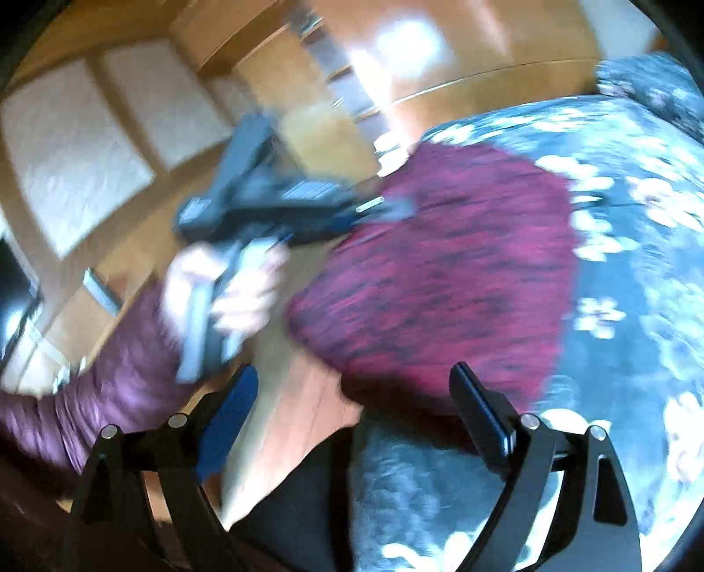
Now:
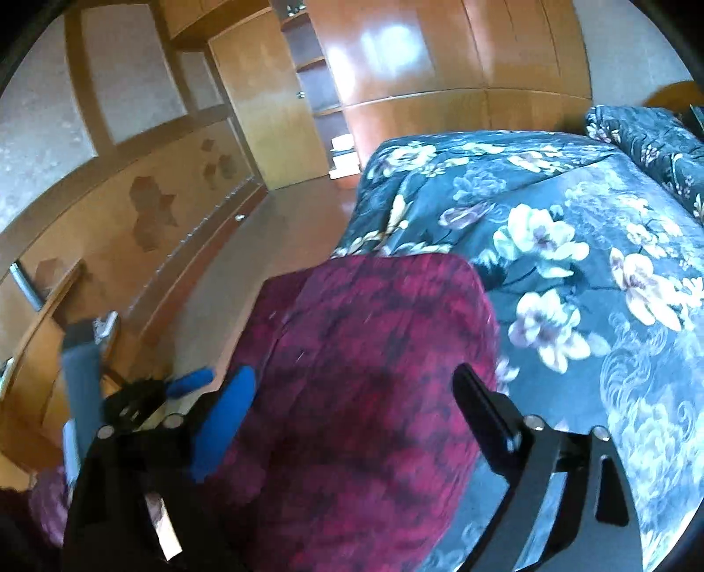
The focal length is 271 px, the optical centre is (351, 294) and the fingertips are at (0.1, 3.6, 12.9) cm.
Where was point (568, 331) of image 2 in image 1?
[601, 233]
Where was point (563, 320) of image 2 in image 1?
[595, 227]
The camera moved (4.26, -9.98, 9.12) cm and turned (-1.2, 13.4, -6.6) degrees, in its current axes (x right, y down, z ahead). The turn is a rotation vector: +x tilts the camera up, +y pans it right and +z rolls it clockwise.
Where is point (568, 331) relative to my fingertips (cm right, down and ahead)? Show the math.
In image 1: (601, 233)
Lens distortion: too large to triangulate
Depth ≈ 22.9 cm
Right of the camera ≈ 24.3 cm
Down from the camera ≈ 4.1 cm
From the fingertips = (right, down, depth) − fingertips = (24.3, 4.1, 22.9) − (0.1, 3.6, 12.9) = (24.2, 0.5, 10.0) cm
If I closed now, would that point be between the fingertips? no
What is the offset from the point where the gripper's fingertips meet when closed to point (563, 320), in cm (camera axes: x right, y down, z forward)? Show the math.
In image 1: (595, 227)
Lens distortion: too large to triangulate
Depth ≈ 24.0 cm
Right of the camera ≈ 24.4 cm
Down from the camera ≈ 3.0 cm
From the fingertips = (right, down, depth) − fingertips = (24.4, 3.0, 24.0) − (0.1, 3.6, 12.9) = (24.3, -0.6, 11.1) cm
If I closed now, would that point be between the fingertips? no
